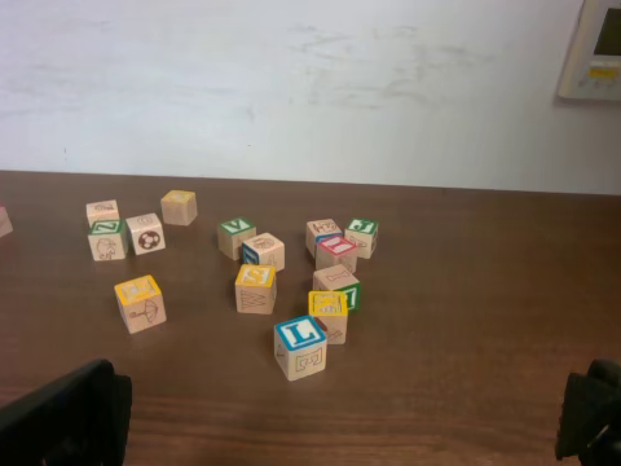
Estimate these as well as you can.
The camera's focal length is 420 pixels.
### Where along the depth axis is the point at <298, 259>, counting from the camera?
Around 44.7 centimeters.

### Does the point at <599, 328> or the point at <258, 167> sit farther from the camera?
The point at <258, 167> is the more distant one.

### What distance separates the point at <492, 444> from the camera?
The depth is 26.6 centimeters.

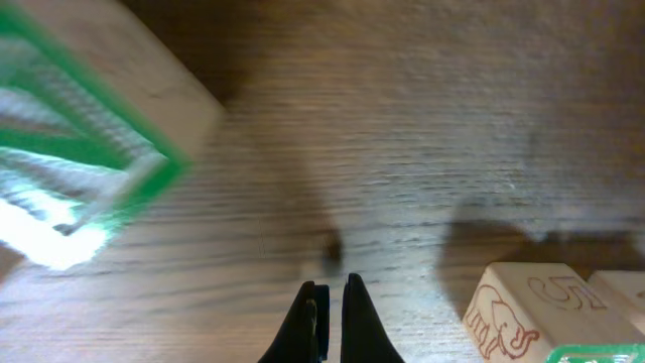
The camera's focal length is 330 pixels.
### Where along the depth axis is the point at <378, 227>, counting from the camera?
Around 9.7 centimeters.

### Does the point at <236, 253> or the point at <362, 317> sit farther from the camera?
The point at <236, 253> is the more distant one.

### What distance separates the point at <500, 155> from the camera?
The depth is 9.0 centimeters.

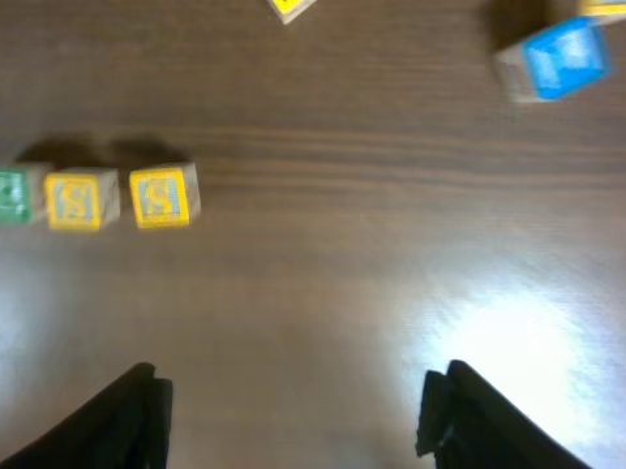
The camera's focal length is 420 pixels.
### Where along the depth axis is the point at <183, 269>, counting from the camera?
Around 27.7 centimeters.

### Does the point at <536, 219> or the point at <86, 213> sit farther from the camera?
The point at <536, 219> is the more distant one.

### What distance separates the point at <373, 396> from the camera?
The depth is 30.9 centimeters.

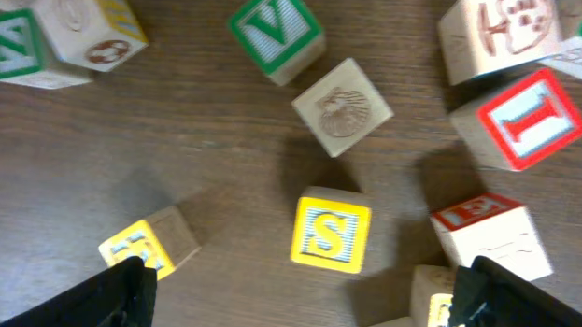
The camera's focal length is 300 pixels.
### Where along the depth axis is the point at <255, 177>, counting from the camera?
Around 16.9 centimeters.

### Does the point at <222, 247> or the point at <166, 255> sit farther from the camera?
The point at <222, 247> is the more distant one.

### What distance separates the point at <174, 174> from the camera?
The depth is 17.6 centimeters.

